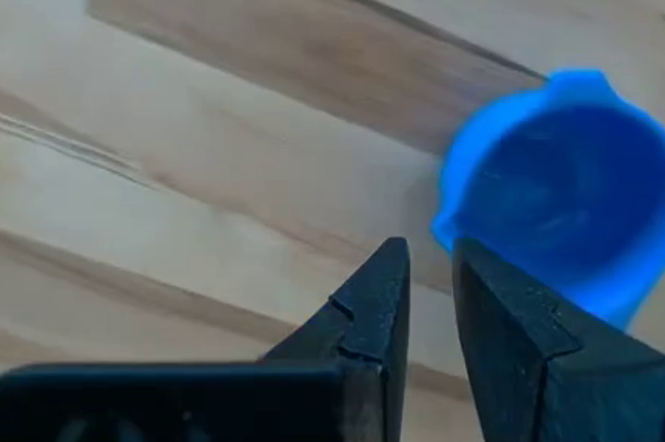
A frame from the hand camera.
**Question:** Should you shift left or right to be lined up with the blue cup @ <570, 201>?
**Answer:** right

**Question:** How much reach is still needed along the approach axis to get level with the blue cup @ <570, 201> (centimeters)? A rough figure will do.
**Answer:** Still 8 centimeters.

